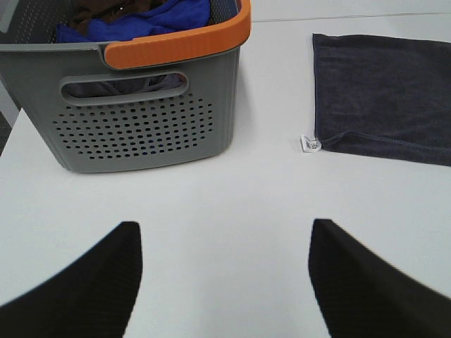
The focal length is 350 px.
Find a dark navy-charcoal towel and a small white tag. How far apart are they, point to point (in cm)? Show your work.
Dark navy-charcoal towel: pixel (382, 87), depth ≈ 55.9 cm
Small white tag: pixel (311, 146), depth ≈ 47.6 cm
Gap across the image ≈ 16.4 cm
Depth gap = 55.9 − 47.6 = 8.3 cm
Total distance = √(gap across the image² + depth gap²) = √(16.4² + 8.3²) = 18.4 cm
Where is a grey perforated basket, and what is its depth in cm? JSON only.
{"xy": [132, 132], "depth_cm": 38.6}
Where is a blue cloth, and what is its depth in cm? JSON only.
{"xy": [176, 15], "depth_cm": 57.2}
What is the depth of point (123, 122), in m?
0.373
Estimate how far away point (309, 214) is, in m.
0.406
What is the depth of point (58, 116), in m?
0.358
